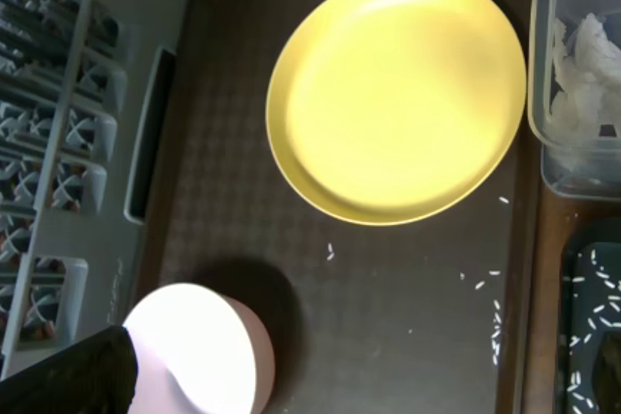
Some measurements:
side shift to align with the black tray at pixel <607, 237> (cm; positive means right)	15
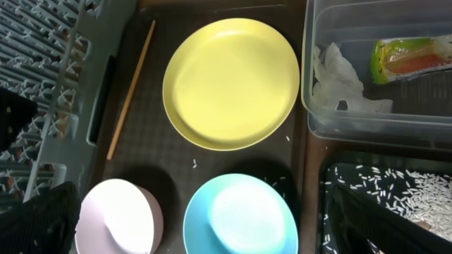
side shift to align with the black tray at pixel <155, 155> (cm; count right as positive)	-7
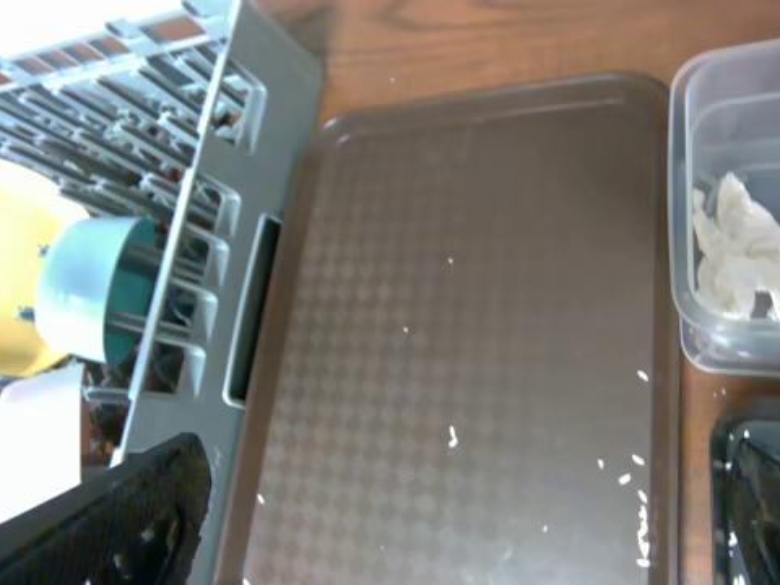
side shift to align with the white tissue at pixel <749, 265> (cm; positive means right)	15
